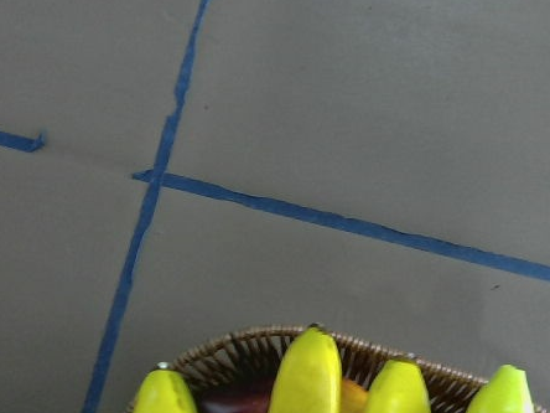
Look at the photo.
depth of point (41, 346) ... 39.9 centimetres
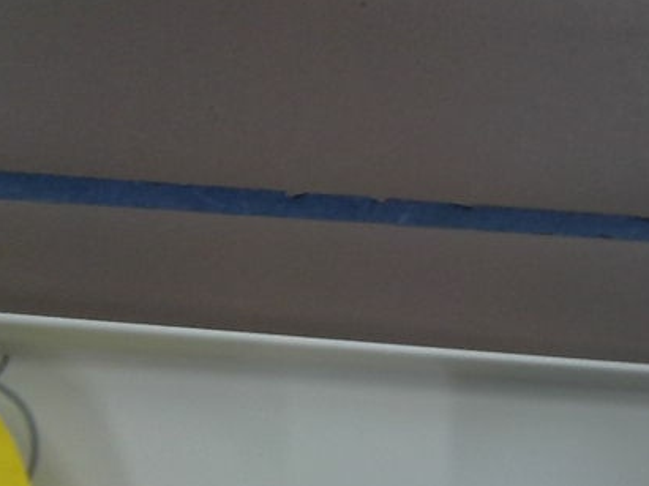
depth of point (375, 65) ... 28.3 centimetres
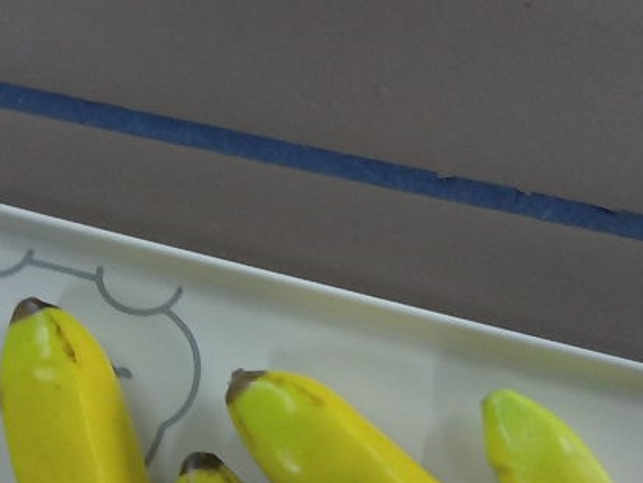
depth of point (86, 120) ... 26.9 centimetres
